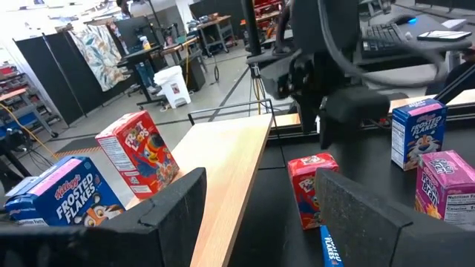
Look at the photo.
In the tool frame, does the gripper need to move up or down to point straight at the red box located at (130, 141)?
To aim directly at the red box located at (130, 141), the end effector must shift, in its own frame, down.
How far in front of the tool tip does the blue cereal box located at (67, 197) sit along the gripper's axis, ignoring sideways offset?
Around 10.8cm forward.
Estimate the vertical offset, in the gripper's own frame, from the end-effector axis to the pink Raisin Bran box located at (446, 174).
The gripper's vertical error to the pink Raisin Bran box located at (446, 174), expressed in its own frame, is 8.7cm down.
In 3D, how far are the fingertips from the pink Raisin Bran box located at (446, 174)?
Around 30.0cm to the pink Raisin Bran box located at (446, 174).
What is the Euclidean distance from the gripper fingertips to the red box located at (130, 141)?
27.7cm from the fingertips.
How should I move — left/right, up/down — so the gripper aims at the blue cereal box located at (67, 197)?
Move the gripper 18.6cm left and 8.6cm down.
